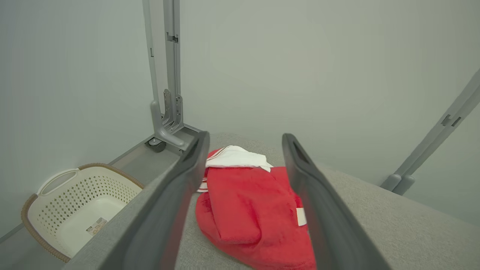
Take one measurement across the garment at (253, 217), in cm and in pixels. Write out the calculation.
Real span ≈ 14.2 cm
Edges: (196, 218), (297, 217)
Span in the image = √((297 − 196)² + (218 − 217)²) = 101 px
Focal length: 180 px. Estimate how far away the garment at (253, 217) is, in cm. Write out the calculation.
Distance from the camera = focal length × real span ÷ span in the image = 180 × 14.2 ÷ 101 = 25.3 cm
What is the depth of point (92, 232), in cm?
53.6
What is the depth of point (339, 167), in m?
0.715
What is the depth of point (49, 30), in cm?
38.1
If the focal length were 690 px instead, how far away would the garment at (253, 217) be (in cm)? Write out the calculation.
Distance from the camera = focal length × real span ÷ span in the image = 690 × 14.2 ÷ 101 = 97.0 cm
